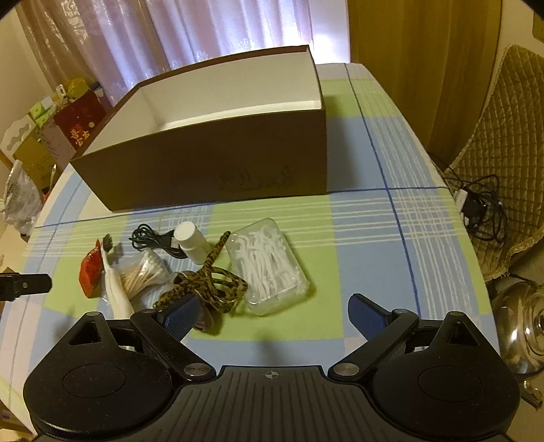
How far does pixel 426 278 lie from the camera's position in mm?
227

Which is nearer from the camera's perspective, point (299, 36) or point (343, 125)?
point (343, 125)

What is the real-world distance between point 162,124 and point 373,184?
17.95 inches

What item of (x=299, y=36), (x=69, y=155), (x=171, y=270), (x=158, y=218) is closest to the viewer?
(x=171, y=270)

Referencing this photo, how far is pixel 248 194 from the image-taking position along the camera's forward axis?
1.053 feet

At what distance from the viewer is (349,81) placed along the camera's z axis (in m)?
0.48

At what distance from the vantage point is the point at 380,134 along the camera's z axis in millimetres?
361

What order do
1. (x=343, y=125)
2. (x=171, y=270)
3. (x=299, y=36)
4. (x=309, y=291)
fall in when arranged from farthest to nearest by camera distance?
(x=299, y=36)
(x=343, y=125)
(x=171, y=270)
(x=309, y=291)

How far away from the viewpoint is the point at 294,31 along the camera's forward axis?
1.09 meters

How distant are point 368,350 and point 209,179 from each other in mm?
277

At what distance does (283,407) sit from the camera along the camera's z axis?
45 mm

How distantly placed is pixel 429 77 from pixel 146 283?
2.838 ft

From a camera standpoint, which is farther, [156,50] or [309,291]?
[156,50]

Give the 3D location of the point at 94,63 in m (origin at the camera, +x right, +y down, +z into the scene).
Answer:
(-1.166, -1.146, 1.083)

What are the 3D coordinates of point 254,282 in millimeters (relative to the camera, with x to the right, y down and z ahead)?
(-15, 44, 236)

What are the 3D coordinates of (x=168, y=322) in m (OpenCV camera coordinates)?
(-0.039, 0.033, 0.088)

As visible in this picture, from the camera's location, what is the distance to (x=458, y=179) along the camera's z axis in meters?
0.69

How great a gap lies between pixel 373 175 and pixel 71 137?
21.75 inches

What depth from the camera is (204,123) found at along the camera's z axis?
0.23 metres

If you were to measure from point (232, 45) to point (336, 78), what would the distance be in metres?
1.08

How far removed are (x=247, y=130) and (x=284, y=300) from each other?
171 millimetres

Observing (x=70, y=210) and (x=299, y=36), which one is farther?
(x=299, y=36)

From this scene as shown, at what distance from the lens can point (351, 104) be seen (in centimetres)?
42.3
